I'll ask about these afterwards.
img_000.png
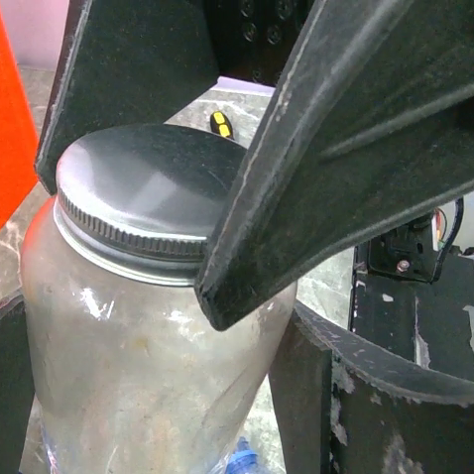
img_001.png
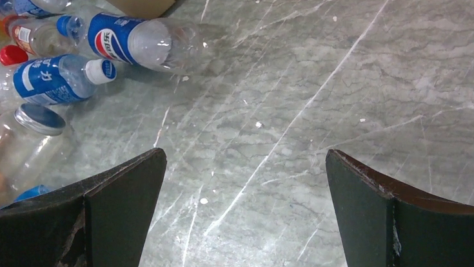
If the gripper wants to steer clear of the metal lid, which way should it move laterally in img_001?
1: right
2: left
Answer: 1
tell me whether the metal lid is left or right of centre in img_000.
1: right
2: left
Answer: 2
